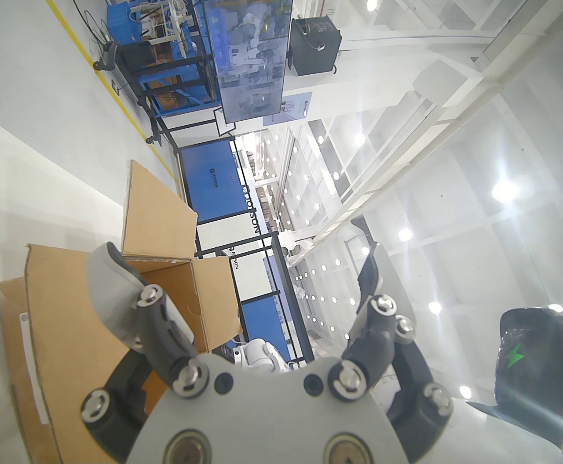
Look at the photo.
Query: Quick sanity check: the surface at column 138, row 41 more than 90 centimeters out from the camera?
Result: Yes.
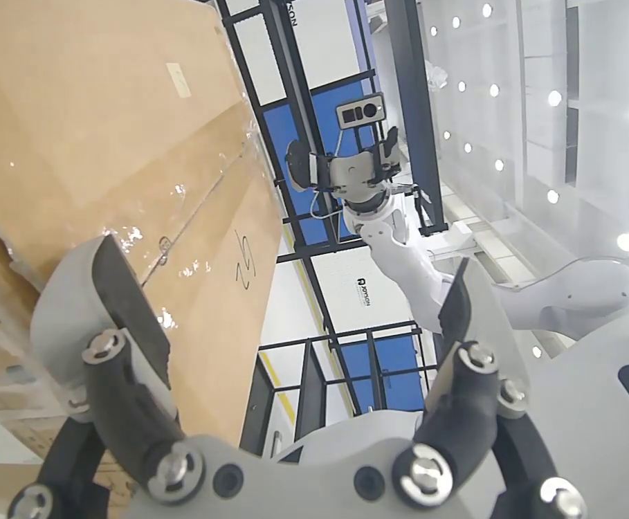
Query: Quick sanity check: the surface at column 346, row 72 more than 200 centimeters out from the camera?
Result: Yes.
